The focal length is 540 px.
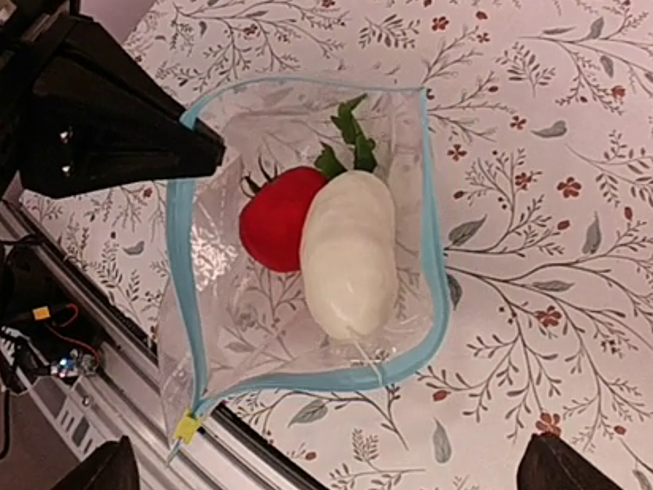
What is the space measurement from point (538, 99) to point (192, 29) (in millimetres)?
403

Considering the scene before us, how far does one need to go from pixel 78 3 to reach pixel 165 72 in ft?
1.264

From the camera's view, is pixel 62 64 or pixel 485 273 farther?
pixel 485 273

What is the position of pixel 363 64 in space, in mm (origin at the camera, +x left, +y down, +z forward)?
(-34, -164, 473)

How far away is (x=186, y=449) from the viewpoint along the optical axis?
416 mm

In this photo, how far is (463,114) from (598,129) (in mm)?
110

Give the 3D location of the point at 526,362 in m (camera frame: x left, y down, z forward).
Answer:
(-0.134, 0.081, 0.343)

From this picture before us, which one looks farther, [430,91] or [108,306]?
[108,306]

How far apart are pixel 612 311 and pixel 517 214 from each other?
99 millimetres

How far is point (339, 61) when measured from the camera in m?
0.485

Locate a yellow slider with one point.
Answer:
(187,422)

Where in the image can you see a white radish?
(351, 252)

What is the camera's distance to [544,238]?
1.194 ft

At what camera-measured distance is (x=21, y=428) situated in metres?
0.491

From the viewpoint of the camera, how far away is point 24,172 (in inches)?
7.88

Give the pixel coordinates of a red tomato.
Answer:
[282, 218]

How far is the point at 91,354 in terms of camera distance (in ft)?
1.562

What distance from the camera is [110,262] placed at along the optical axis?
51.4 centimetres

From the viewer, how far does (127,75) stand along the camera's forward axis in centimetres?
19.6

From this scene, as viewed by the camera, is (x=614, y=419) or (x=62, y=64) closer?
(x=62, y=64)
